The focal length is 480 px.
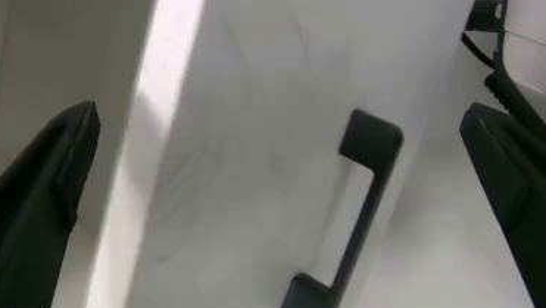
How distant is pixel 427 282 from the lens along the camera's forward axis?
0.585 meters

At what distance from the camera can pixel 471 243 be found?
22.08 inches

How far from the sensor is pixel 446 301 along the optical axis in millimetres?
574

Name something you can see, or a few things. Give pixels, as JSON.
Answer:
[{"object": "black drawer handle", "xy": [374, 143]}]

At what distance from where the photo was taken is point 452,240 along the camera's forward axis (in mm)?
576

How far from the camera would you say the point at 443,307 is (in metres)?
0.575

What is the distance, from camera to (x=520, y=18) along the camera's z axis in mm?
356

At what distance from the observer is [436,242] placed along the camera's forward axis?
1.909ft
